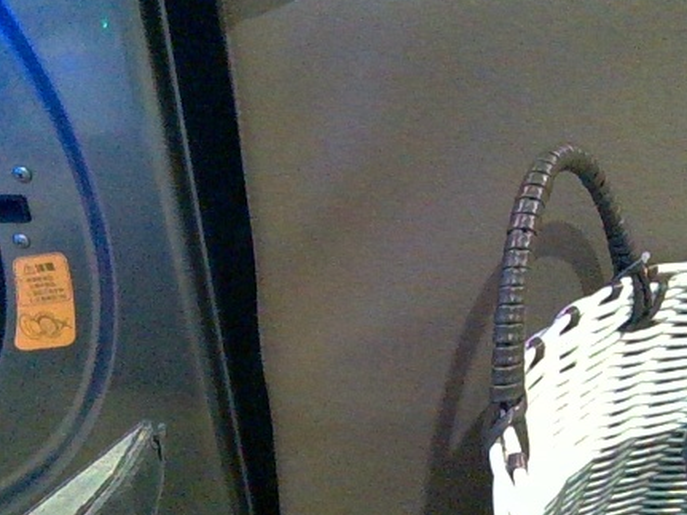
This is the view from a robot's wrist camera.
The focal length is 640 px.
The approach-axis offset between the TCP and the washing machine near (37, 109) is 22.3 centimeters.
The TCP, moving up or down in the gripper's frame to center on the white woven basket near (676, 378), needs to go 16.1 centimeters down.
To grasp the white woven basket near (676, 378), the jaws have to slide right.
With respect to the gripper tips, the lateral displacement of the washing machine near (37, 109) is 15.8 centimeters left.
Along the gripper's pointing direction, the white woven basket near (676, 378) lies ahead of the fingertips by 21.9 centimeters.
